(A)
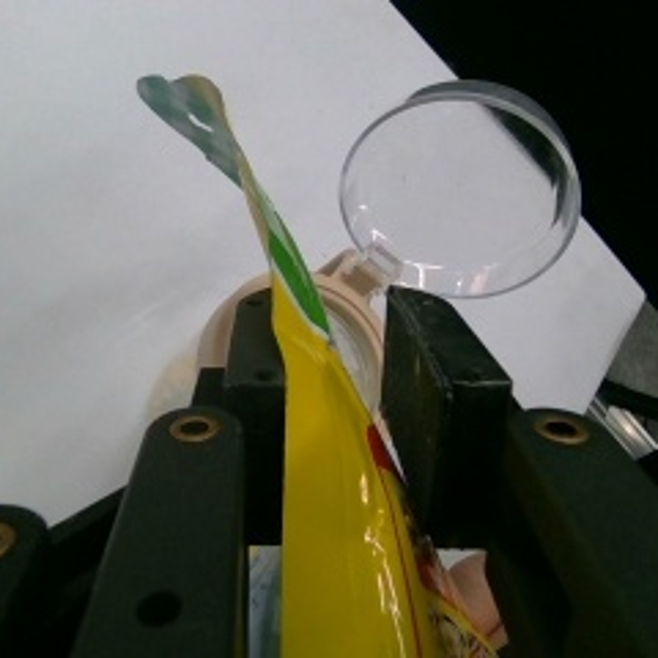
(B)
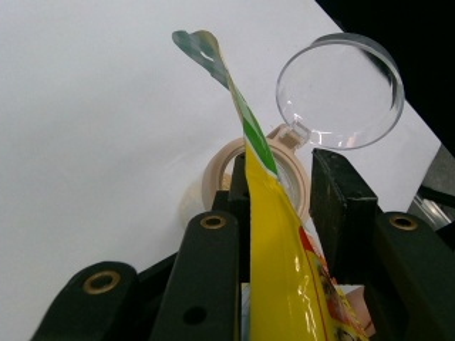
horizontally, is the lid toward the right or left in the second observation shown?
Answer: Right.
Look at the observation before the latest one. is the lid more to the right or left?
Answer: Right.
